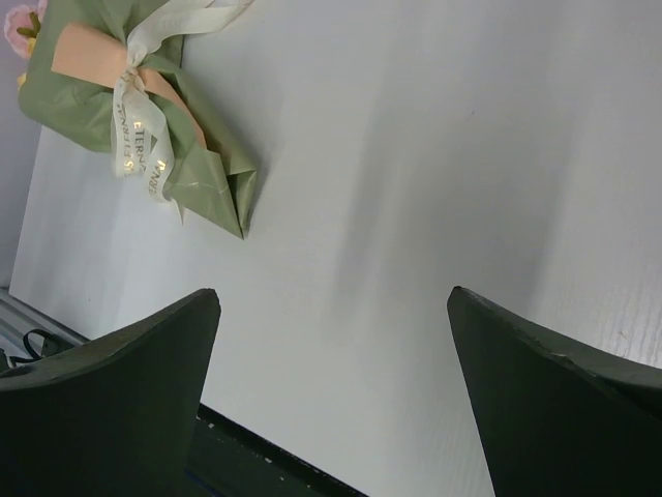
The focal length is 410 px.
Distance from camera to the point at (614, 181): does it exceed 15 centimetres?
Options: No | Yes
-> Yes
Distance from camera to the point at (454, 448): does it exceed 50 centimetres?
Options: No | Yes
-> No
Distance from camera to the point at (422, 421): does it exceed 20 centimetres?
Options: No | Yes
-> Yes
Distance from camera to the point at (432, 359): does it exceed 17 centimetres?
Options: No | Yes
-> Yes
Distance from camera to the point at (92, 50): does it exceed 60 centimetres?
Options: No | Yes
-> No
Distance from camera to the point at (221, 463): does it exceed 28 centimetres?
Options: Yes | No
-> Yes
